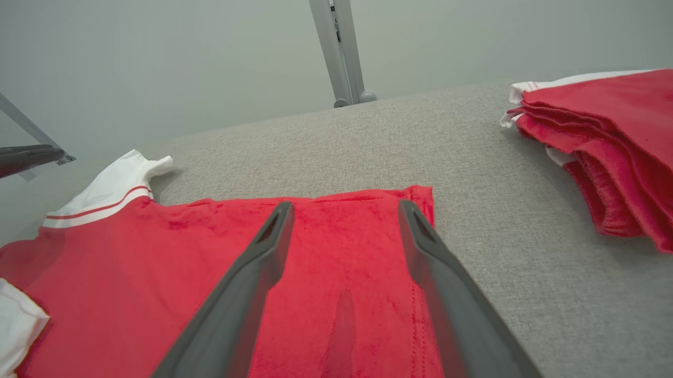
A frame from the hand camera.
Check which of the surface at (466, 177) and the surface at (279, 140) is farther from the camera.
surface at (279, 140)
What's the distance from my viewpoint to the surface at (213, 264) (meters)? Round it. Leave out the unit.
0.19
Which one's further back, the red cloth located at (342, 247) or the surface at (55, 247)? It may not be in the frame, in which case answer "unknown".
surface at (55, 247)
